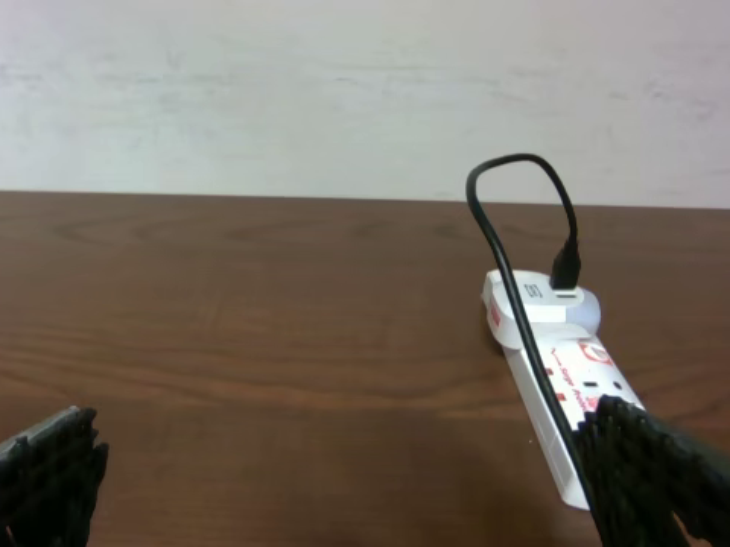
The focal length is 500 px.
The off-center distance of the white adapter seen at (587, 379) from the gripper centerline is 16.0 centimeters right.
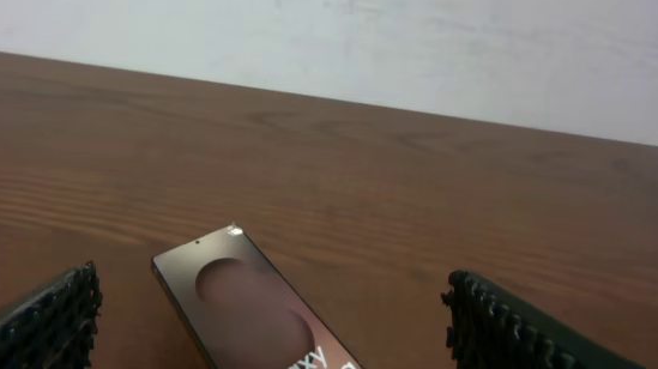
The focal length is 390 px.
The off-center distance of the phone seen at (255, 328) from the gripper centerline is 1.9 centimeters left.
